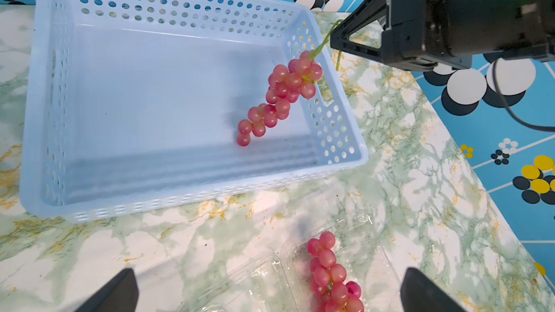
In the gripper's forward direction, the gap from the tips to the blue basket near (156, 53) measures 319 mm.
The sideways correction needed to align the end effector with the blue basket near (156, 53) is 150 mm left.
